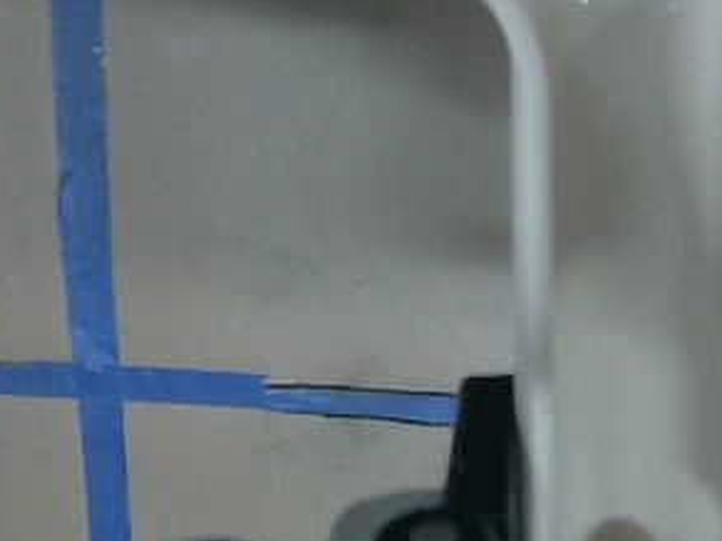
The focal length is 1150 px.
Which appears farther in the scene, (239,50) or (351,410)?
(351,410)

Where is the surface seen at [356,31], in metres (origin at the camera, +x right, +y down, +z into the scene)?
(-0.001, -0.047, 0.226)

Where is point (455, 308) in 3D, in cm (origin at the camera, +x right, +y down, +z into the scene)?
(2.0, 0.8, 25.1)

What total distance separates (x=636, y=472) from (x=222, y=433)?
0.13 m

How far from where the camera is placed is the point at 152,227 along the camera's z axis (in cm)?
24.8

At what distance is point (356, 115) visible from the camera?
233 mm

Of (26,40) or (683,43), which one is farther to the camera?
(26,40)

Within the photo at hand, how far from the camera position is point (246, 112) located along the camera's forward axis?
0.23m

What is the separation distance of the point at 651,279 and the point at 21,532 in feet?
0.61

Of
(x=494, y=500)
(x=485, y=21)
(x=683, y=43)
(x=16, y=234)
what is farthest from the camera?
(x=16, y=234)

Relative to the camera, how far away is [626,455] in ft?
0.51

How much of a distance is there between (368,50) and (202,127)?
0.123ft

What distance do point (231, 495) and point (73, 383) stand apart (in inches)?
1.73

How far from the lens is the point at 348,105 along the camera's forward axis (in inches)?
9.15

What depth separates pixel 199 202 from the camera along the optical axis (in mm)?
245

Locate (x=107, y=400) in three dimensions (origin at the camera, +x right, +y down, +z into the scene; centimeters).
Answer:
(-5.5, 2.8, 26.7)

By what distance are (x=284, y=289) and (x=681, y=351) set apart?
0.12m

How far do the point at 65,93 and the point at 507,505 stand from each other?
0.485 feet

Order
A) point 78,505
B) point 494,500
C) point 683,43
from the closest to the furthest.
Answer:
1. point 494,500
2. point 683,43
3. point 78,505

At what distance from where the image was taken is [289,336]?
0.843ft

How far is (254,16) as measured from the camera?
226 millimetres

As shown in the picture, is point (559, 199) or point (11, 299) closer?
point (559, 199)

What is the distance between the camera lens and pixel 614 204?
15.2 centimetres
